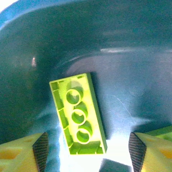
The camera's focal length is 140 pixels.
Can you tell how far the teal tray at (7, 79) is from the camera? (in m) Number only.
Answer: 0.078
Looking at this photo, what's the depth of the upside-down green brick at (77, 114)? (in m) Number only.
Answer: 0.111
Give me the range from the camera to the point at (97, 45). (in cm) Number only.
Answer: 9.9
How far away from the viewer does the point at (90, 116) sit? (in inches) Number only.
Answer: 4.3
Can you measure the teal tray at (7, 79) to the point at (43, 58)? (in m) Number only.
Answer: 0.027
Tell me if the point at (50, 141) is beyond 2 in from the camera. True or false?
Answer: true
